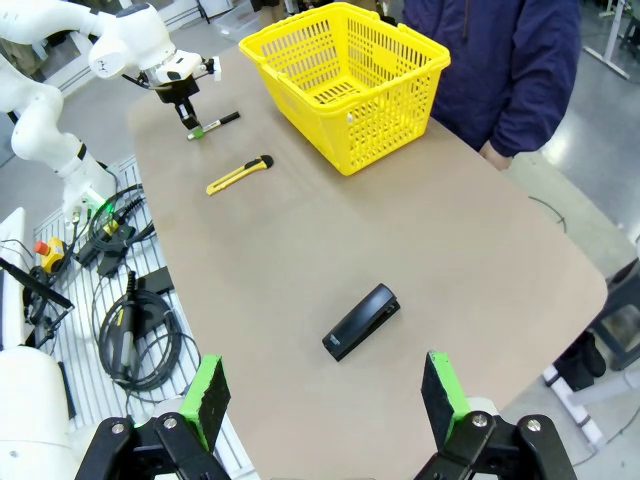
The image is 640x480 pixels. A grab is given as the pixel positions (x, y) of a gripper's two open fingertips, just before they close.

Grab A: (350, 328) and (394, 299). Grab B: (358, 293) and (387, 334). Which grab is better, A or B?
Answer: B

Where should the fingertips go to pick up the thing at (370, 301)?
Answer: [[330, 323], [384, 331]]

